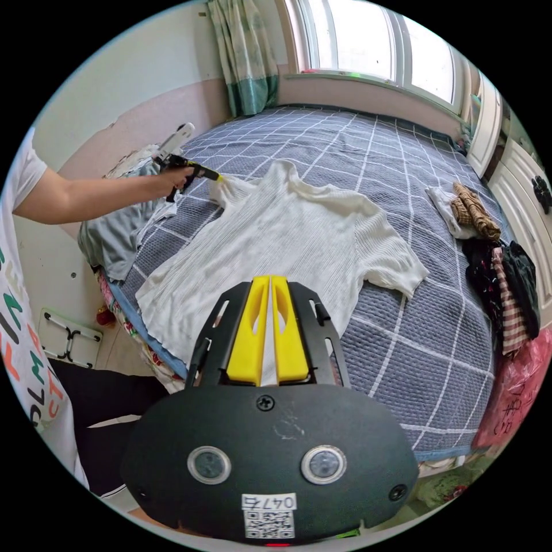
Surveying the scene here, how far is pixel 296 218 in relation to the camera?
1.328ft

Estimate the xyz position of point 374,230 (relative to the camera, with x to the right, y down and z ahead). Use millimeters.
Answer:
(244, -123, 354)

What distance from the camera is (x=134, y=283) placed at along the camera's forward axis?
1.279 feet

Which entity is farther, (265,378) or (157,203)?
(157,203)

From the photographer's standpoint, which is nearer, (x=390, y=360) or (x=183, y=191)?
(x=390, y=360)

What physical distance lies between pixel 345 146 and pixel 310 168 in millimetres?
342

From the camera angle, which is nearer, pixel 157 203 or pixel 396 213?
pixel 396 213

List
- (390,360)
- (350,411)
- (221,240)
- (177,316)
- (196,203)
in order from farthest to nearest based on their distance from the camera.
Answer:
(196,203)
(221,240)
(177,316)
(390,360)
(350,411)

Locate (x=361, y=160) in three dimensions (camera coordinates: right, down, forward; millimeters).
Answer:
(370, -518, 535)

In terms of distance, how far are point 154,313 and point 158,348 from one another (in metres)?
0.089

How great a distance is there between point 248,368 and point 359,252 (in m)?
0.363

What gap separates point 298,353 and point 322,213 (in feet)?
1.357

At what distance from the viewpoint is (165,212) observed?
0.497 m

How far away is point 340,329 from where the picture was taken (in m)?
0.278

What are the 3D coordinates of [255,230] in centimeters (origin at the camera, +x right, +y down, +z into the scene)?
(-5.8, -12.4, 40.1)

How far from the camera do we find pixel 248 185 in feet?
1.590

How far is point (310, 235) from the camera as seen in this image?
1.245ft

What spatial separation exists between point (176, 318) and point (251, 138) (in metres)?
1.034

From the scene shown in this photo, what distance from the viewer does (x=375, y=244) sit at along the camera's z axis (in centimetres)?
35.1

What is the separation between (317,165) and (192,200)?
49.8 centimetres

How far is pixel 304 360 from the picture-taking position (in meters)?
0.064

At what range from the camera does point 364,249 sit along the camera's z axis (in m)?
0.347

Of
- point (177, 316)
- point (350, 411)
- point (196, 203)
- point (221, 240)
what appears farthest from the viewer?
point (196, 203)
